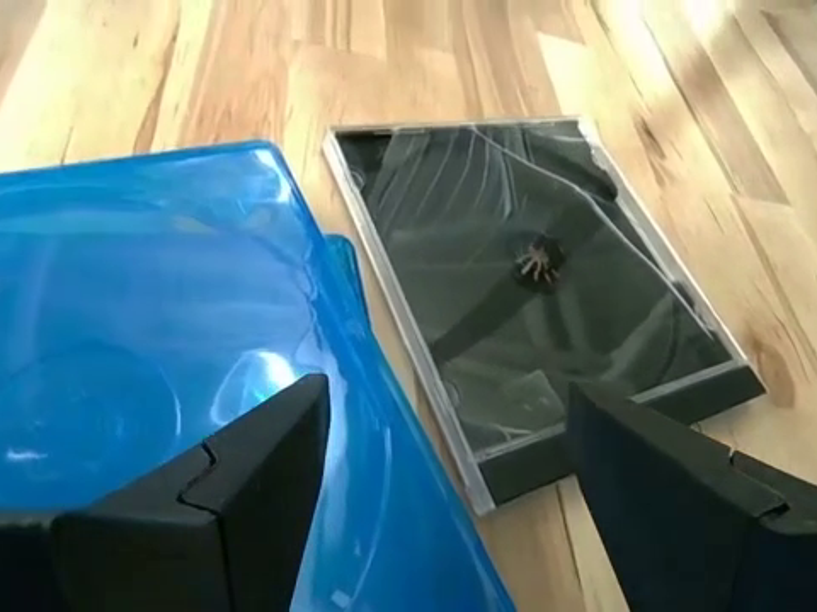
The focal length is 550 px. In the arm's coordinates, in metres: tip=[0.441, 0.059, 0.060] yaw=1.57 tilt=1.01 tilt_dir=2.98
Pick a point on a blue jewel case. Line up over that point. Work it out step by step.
Blue jewel case: pixel (82, 356)
Going straight down, the gripper lands at: (406, 481)
Gap right in the image ~ -0.085 m
Gap up in the image ~ 0.022 m
Image right, in the arm's axes = (cos(yaw), sin(yaw)) = (cos(1.57), sin(1.57)) = (0.001, 1.000)
Image up, in the arm's axes = (-sin(yaw), cos(yaw)) = (-1.000, 0.001)
Move = gap right * image right + gap up * image up = -0.085 * (0.001, 1.000) + 0.022 * (-1.000, 0.001) = (-0.022, -0.085) m
New position = tip + move = (0.441, 0.059) + (-0.022, -0.085) = (0.419, -0.026) m
Length of the move = sqrt((-0.022)**2 + (-0.085)**2) = 0.088 m
Lined up before the move (within 0.02 m)? 0.088 >= 0.02, so no
